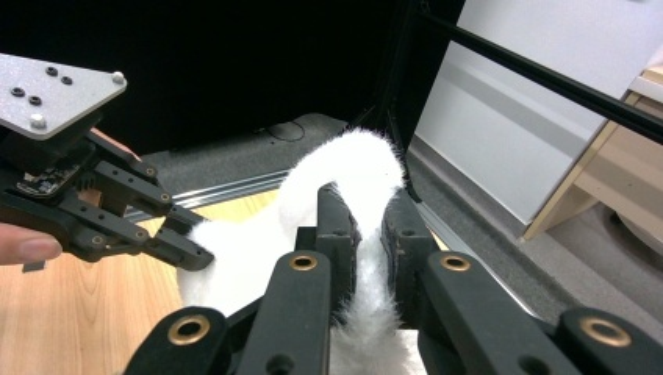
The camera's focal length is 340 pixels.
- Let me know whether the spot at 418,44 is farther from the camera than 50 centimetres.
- yes
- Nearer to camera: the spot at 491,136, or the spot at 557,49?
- the spot at 557,49
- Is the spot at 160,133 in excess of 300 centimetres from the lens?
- no
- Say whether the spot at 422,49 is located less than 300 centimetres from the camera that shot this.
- yes
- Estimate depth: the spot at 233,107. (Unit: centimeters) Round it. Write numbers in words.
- one hundred forty-nine centimetres
